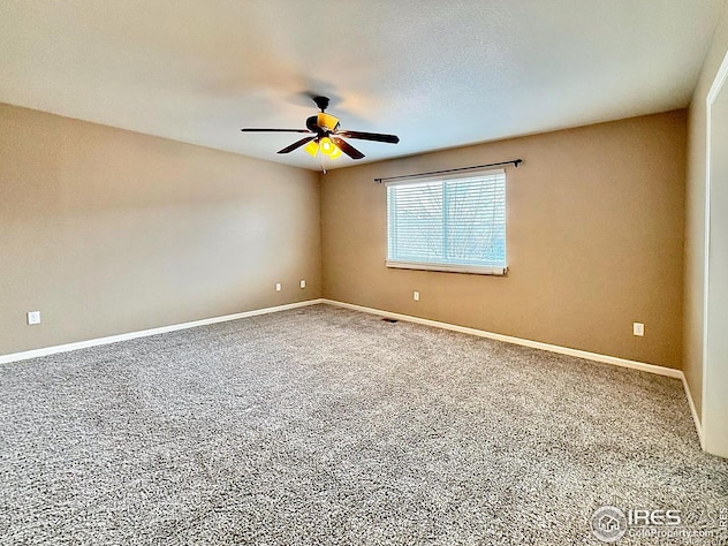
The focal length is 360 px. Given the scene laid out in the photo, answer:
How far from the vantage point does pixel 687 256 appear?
117 inches

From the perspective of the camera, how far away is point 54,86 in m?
2.90

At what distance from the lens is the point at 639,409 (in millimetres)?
2589

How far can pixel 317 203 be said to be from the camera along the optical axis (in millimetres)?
6400

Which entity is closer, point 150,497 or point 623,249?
point 150,497

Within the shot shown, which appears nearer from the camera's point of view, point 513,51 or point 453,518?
point 453,518

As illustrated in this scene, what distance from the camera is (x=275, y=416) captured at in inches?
98.4

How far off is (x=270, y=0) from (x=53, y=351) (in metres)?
4.03

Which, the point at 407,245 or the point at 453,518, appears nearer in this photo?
the point at 453,518

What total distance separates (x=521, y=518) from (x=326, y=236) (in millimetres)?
5309

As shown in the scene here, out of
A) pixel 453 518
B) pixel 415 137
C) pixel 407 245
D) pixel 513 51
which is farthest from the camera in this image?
pixel 407 245

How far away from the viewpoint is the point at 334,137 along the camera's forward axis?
10.5ft

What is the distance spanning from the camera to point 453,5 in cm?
184

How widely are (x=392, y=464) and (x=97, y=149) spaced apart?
4.36 metres

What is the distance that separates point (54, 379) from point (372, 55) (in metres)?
3.65

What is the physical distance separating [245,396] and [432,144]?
3572mm

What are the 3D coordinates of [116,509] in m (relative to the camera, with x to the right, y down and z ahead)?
(-1.10, 1.06, 1.61)

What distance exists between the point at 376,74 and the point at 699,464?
121 inches

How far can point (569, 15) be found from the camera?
6.32 feet

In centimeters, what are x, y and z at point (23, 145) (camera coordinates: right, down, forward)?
(-327, -122, 348)

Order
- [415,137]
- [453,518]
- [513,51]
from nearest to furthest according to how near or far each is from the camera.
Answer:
[453,518] < [513,51] < [415,137]

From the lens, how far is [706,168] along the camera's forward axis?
2151mm

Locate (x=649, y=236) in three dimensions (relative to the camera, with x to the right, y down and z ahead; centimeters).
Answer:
(260, -33, 332)
